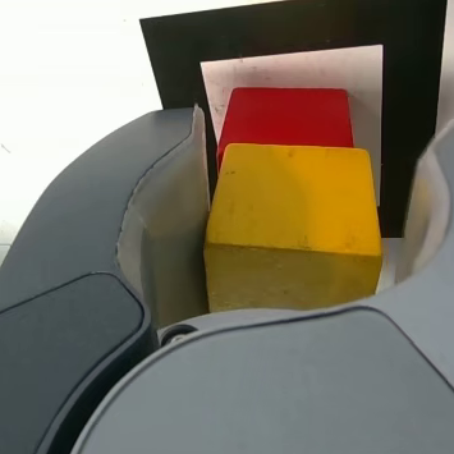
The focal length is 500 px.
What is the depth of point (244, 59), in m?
0.173
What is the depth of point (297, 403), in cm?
5.2
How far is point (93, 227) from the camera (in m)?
0.083
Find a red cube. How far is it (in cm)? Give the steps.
Pixel: (288, 117)
Opposite edges: (222, 127), (349, 113)
Size in pixels = √((349 − 222)² + (127 − 113)²) = 128 px
True size ≈ 4.1 cm
Depth = focal length × true size / size in pixels = 500 × 4.1 / 128 = 16.0 cm
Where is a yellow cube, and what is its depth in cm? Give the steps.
Pixel: (294, 235)
Opposite edges: (208, 228), (378, 223)
Size in pixels = √((378 − 208)² + (228 − 223)²) = 170 px
True size ≈ 3.9 cm
Depth = focal length × true size / size in pixels = 500 × 3.9 / 170 = 11.5 cm
